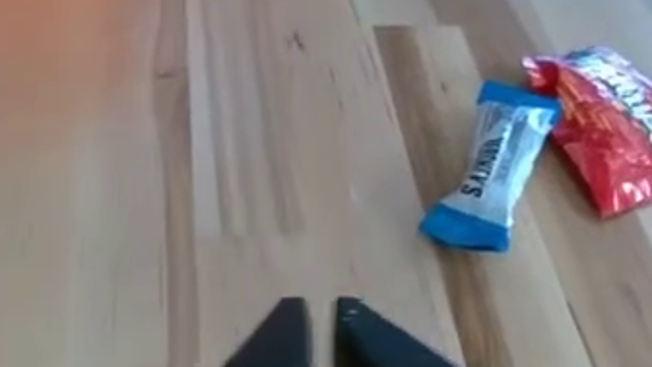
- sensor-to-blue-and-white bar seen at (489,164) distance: 234mm
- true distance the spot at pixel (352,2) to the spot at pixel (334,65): 46mm
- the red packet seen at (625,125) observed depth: 276mm
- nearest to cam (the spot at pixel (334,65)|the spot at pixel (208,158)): The spot at pixel (208,158)
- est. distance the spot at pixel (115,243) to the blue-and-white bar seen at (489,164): 137mm
